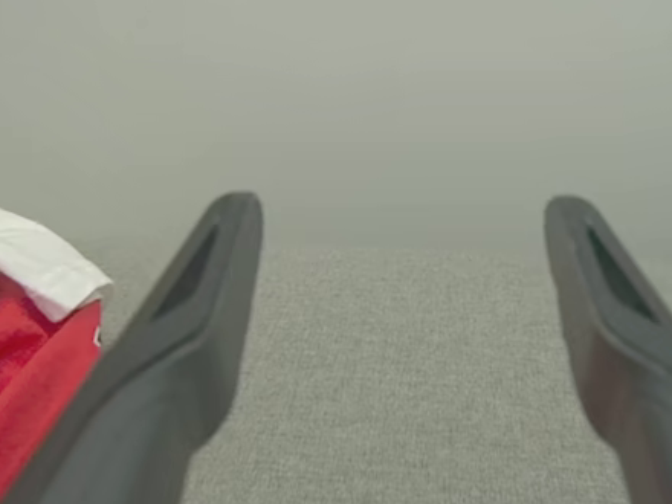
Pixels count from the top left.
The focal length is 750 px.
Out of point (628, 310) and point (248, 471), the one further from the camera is point (248, 471).
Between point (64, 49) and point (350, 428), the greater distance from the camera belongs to point (64, 49).
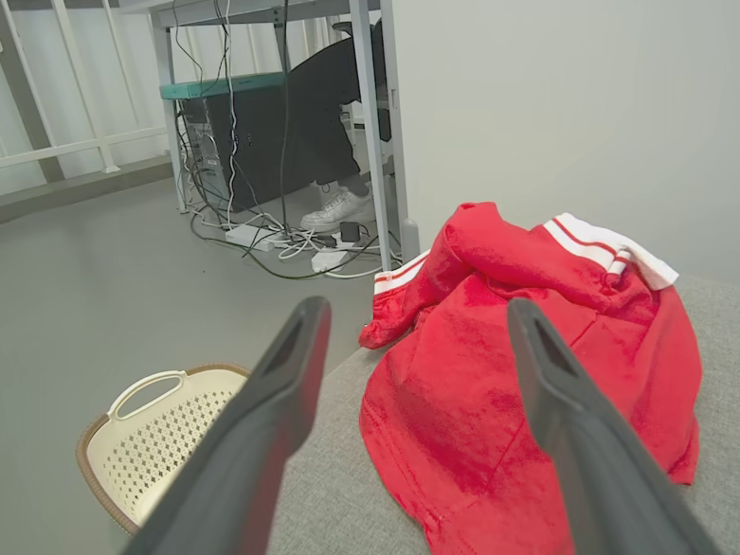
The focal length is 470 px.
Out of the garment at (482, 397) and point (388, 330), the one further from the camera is point (388, 330).
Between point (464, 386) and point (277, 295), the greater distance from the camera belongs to point (277, 295).
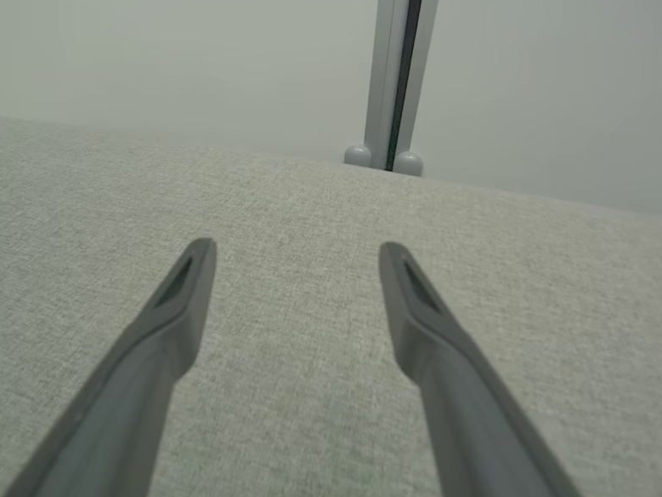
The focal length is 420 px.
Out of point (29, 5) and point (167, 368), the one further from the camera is point (29, 5).
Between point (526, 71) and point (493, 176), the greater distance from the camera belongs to point (493, 176).
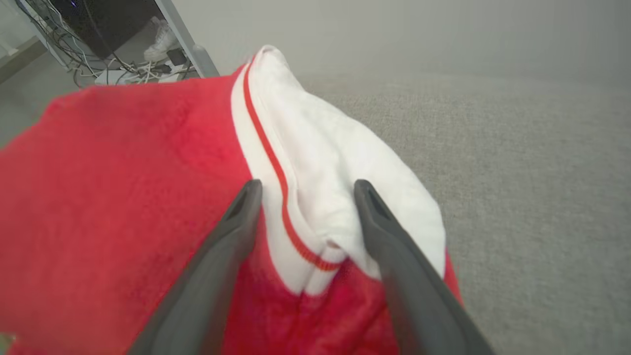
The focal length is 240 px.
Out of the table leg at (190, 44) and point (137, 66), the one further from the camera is point (137, 66).
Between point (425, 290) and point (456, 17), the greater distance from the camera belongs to point (456, 17).
